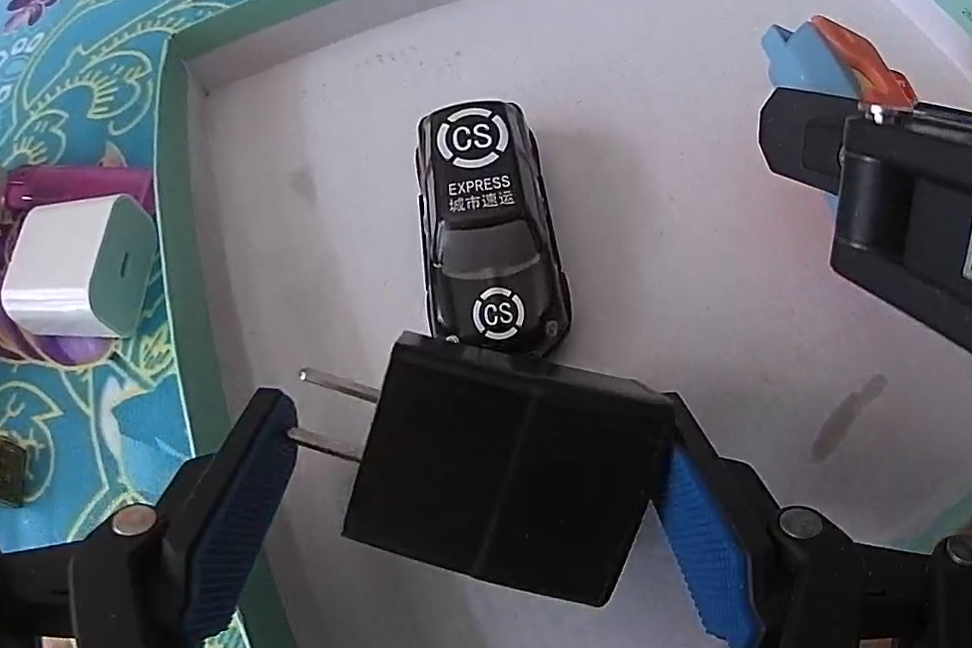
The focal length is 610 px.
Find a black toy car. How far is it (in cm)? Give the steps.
Position in the image: (491, 222)
Endpoints: (421, 235), (552, 224)
Size in the image = √((552 − 421)² + (235 − 224)²) = 131 px
True size ≈ 3.1 cm
Distance from the camera = focal length × true size / size in the image = 610 × 3.1 / 131 = 14.4 cm
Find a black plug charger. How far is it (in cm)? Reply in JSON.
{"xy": [511, 481], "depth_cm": 10.1}
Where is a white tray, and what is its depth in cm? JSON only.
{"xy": [651, 12], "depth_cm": 21.0}
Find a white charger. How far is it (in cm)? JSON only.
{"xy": [77, 272], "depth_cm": 15.3}
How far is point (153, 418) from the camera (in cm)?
15.3
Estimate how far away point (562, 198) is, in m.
0.173
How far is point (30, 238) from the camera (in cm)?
16.4
